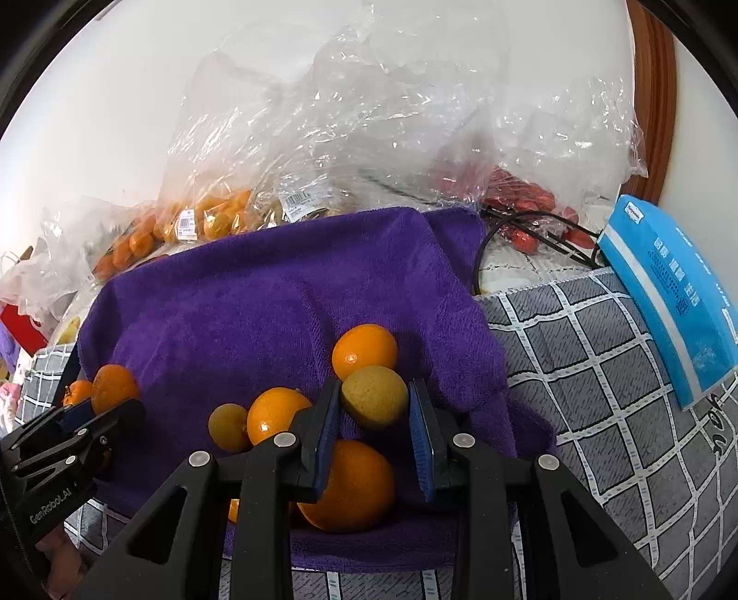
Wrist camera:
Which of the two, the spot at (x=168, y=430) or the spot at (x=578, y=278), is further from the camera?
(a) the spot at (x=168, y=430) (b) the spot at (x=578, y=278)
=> b
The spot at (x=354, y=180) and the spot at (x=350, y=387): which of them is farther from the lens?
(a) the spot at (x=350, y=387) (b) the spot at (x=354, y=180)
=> b
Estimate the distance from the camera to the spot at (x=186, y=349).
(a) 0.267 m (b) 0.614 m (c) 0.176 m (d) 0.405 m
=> c
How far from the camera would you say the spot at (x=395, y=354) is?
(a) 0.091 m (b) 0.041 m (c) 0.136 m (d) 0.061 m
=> c
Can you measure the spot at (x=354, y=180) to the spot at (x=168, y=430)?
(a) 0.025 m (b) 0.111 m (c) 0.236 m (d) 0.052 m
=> c
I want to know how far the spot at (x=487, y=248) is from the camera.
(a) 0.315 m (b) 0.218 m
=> b
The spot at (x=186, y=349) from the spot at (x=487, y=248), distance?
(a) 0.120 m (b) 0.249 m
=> b
